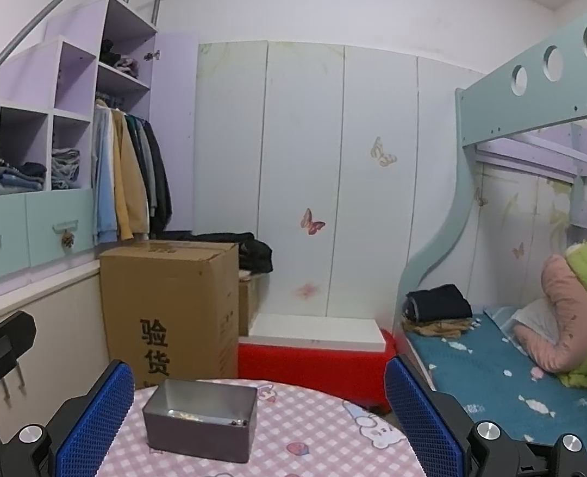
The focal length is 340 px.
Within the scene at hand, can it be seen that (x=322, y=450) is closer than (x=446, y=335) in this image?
Yes

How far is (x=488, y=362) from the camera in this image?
3.943 ft

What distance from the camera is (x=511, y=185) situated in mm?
1625

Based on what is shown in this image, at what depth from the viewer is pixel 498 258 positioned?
1.686m

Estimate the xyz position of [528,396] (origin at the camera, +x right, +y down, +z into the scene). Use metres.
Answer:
(0.908, 0.547, 0.929)

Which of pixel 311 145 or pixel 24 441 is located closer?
pixel 24 441

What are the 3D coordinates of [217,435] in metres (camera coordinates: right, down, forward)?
(-0.092, 0.247, 0.362)

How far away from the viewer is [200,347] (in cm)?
107.5

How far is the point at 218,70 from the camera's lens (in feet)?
5.433

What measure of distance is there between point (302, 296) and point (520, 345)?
3.970ft

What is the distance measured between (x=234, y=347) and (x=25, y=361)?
0.847 m

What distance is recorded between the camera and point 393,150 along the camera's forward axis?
166.8cm

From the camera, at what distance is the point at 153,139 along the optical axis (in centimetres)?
152.4

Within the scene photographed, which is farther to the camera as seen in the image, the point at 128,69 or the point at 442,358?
the point at 128,69

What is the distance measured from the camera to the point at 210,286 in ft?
3.421

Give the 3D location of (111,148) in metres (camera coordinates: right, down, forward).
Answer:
(-0.721, -0.384, 1.183)

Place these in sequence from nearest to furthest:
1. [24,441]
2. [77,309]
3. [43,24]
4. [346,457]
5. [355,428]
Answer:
[24,441], [346,457], [355,428], [77,309], [43,24]

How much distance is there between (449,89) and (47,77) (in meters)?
1.889

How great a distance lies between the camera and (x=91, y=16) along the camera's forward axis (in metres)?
1.054

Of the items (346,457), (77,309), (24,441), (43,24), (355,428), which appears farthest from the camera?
(43,24)

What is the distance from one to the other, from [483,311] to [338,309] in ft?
2.925

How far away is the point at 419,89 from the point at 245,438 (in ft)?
5.925

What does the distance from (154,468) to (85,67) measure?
57.52 inches
